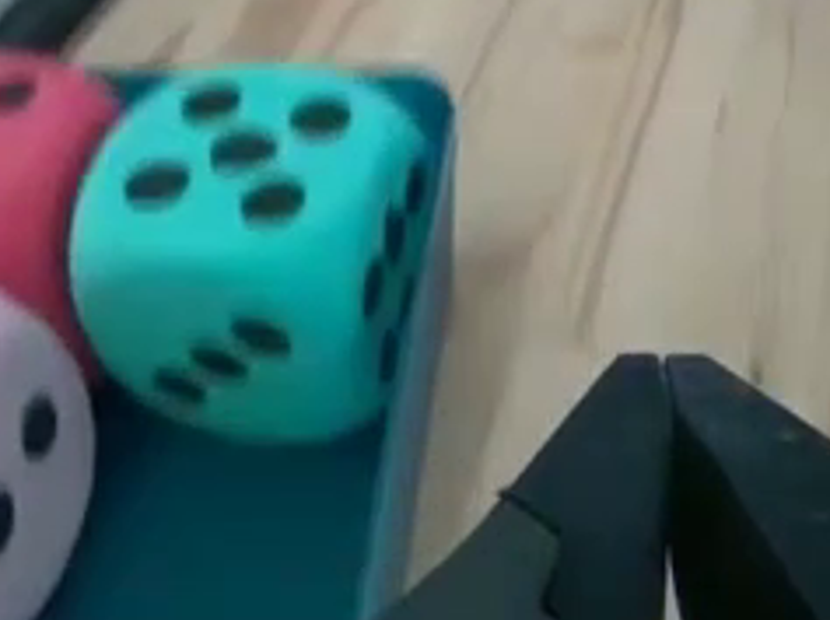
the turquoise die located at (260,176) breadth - 9cm
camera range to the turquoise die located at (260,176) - 29cm
